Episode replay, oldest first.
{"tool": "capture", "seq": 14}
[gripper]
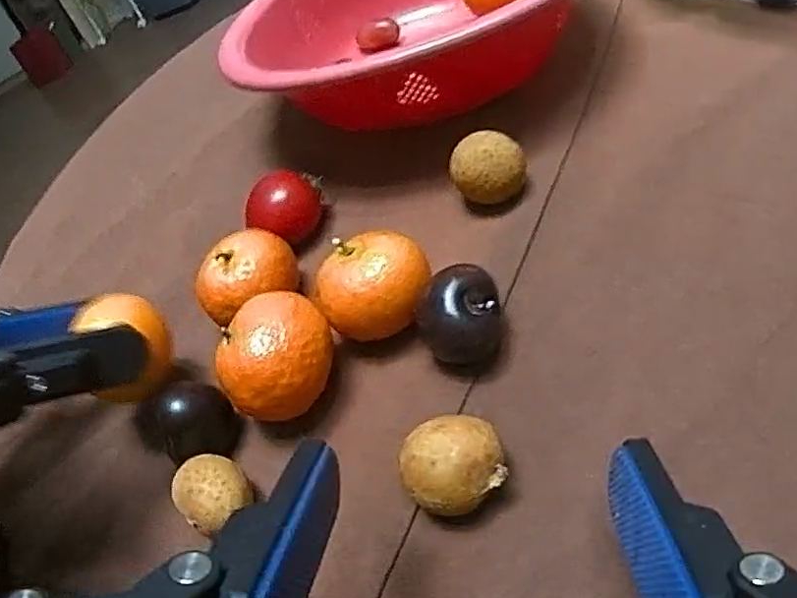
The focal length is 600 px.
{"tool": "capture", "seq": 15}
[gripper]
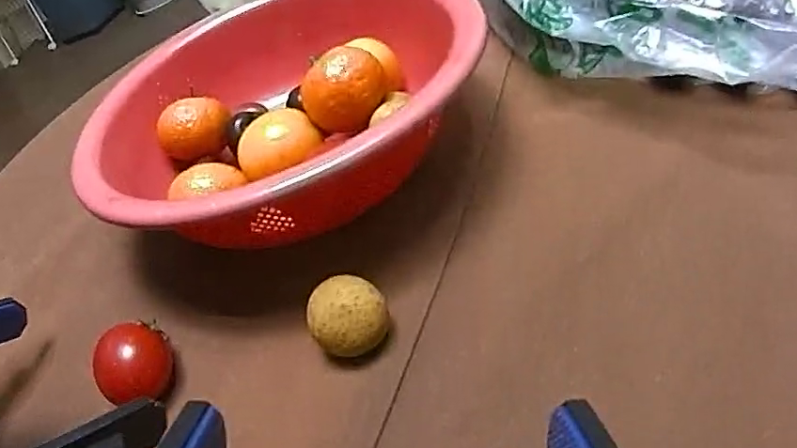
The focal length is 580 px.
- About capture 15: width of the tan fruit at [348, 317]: 2.8 cm
